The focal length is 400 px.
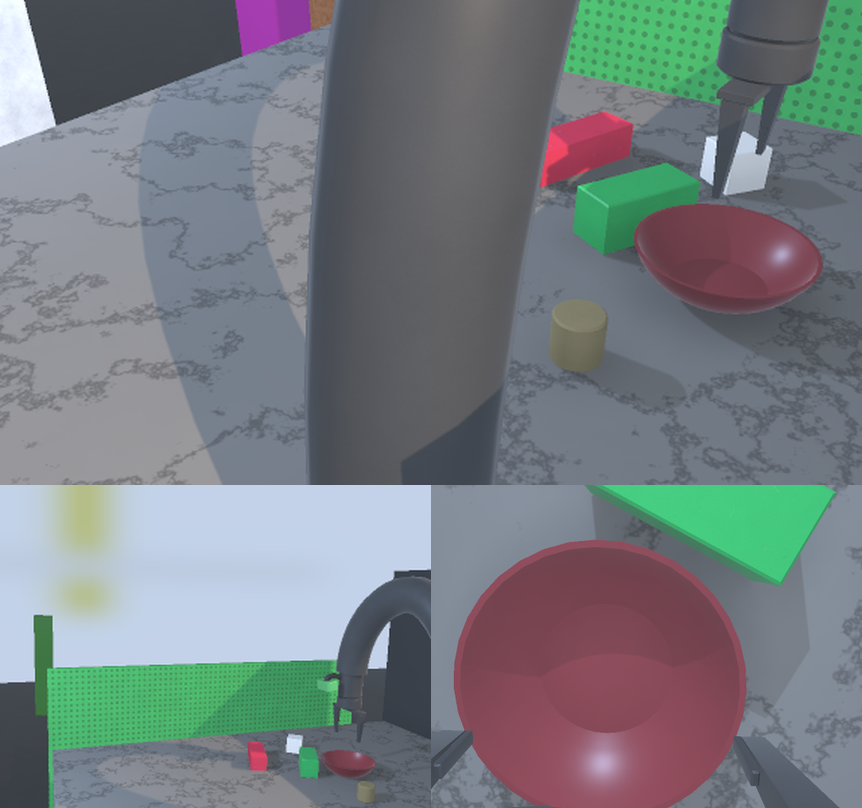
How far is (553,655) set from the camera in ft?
0.688

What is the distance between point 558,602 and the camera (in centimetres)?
19.8

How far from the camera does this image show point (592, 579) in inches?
7.52

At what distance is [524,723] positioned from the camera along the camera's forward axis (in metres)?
0.206

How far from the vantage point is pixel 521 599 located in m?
0.186

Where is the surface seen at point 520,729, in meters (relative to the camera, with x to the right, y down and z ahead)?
(-0.064, 0.042, 0.204)

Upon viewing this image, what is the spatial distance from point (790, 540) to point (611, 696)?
11.6cm

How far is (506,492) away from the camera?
19.6 centimetres

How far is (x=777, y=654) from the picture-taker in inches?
8.41

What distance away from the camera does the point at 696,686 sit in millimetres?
203

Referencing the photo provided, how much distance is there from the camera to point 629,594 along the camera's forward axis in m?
0.198

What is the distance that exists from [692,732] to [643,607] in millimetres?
67

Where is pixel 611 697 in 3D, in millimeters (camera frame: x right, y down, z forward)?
(-19, 27, 215)

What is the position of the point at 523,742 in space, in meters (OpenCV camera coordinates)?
(-0.062, 0.048, 0.203)
